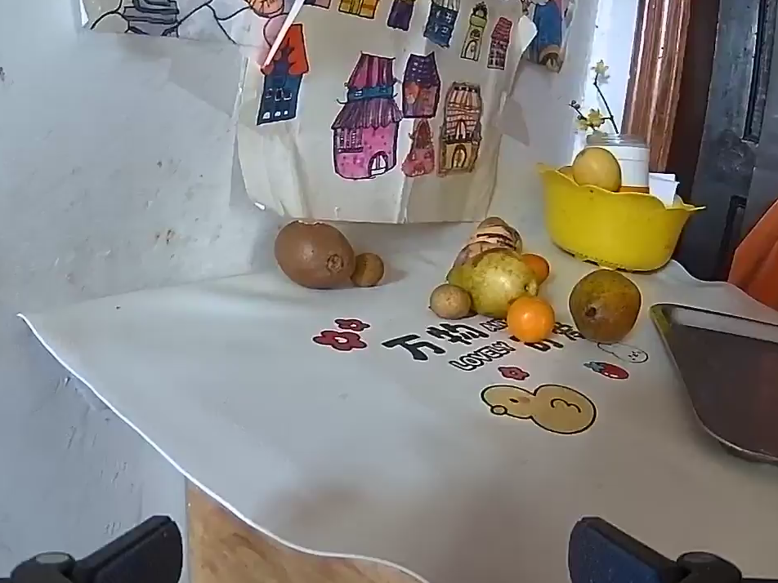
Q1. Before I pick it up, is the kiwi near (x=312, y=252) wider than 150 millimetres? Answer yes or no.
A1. no

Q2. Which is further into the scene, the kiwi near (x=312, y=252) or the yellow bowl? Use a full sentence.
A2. When the kiwi near (x=312, y=252) and the yellow bowl are compared by camera distance, the farther is the yellow bowl.

